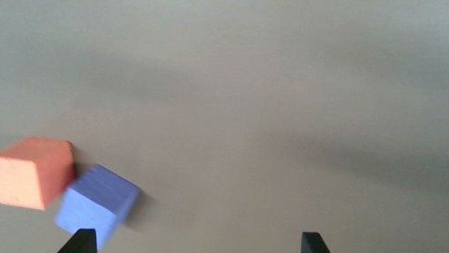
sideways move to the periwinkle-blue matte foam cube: 12.5 cm left
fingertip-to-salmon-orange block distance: 28.6 cm
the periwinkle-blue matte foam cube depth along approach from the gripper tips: 21.0 cm
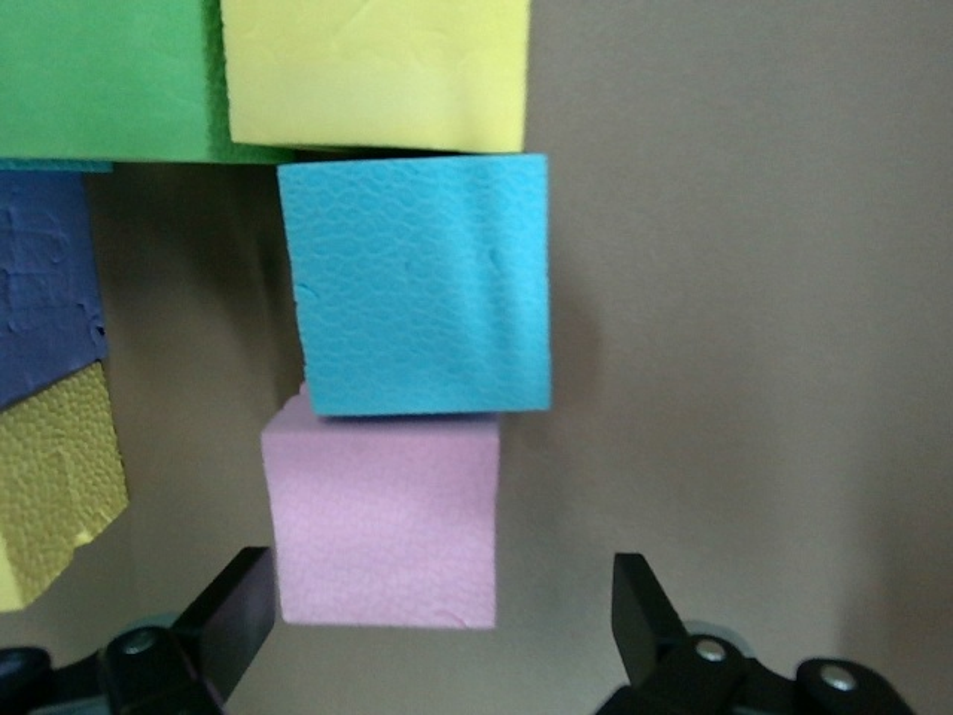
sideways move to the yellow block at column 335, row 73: 2.0 cm left
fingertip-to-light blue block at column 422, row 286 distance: 8.6 cm
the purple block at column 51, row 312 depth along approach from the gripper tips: 1.3 cm
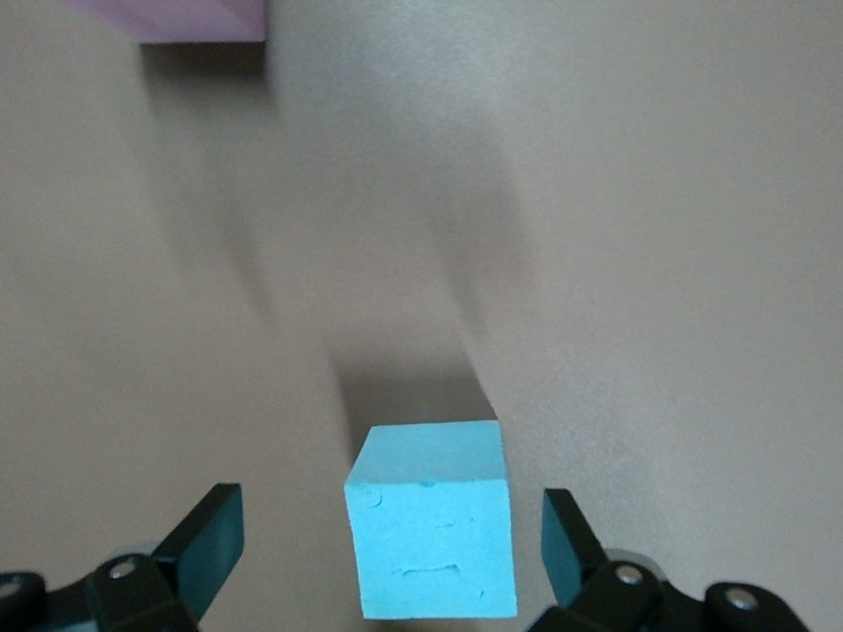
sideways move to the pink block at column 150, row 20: 9.7 cm left
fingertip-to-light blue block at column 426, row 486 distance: 2.7 cm
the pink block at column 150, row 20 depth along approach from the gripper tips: 4.8 cm
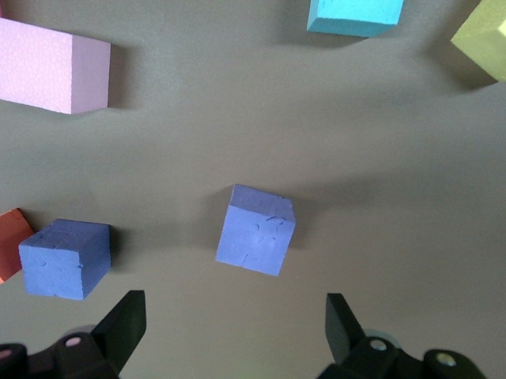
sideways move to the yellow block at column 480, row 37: 18.7 cm right
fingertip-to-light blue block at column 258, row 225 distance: 11.4 cm
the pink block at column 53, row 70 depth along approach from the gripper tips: 8.1 cm
